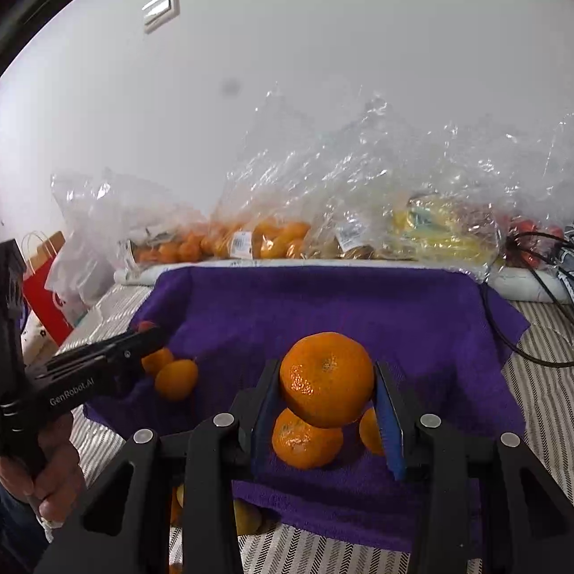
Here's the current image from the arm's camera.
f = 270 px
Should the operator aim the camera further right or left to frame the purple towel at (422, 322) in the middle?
right
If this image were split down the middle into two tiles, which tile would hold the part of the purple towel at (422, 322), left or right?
right
